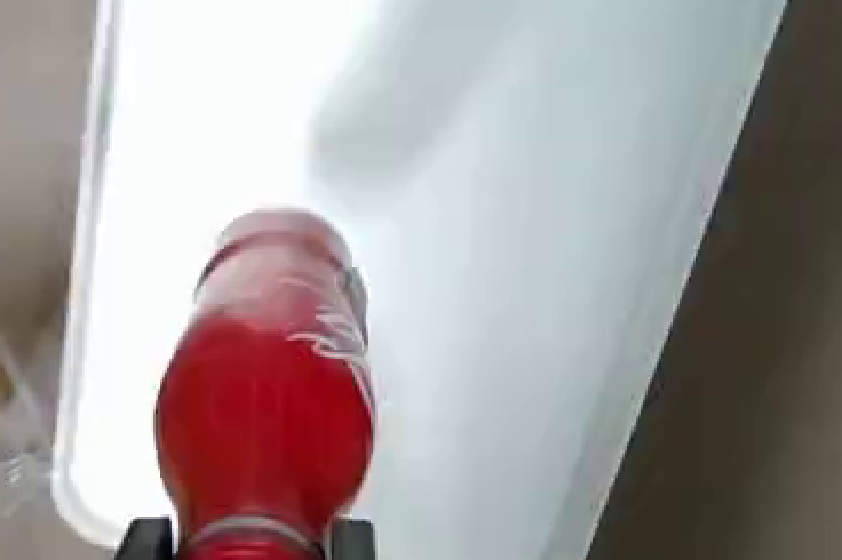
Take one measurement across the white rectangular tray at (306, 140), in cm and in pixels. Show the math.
Real size: about 27.4 cm
Edge pixels: (90, 103), (707, 210)
Size in the image = sqrt((707 - 90)^2 + (210 - 103)^2) = 626 px
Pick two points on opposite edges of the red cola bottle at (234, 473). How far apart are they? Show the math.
Real size: about 4.1 cm
Edge pixels: (163, 473), (362, 473)
Size in the image = 362 - 163 = 199 px
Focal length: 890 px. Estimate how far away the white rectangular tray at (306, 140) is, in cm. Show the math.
Depth = focal length * real size / size in the image = 890 * 27.4 / 626 = 39.0 cm
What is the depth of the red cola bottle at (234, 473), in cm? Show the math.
Depth = focal length * real size / size in the image = 890 * 4.1 / 199 = 18.3 cm
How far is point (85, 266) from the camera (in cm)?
40.9
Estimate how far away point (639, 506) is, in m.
0.446
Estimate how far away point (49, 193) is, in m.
0.400
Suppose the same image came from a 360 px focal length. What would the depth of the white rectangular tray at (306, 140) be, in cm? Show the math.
Depth = focal length * real size / size in the image = 360 * 27.4 / 626 = 15.8 cm
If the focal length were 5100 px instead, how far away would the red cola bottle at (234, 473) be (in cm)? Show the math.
Depth = focal length * real size / size in the image = 5100 * 4.1 / 199 = 105.1 cm
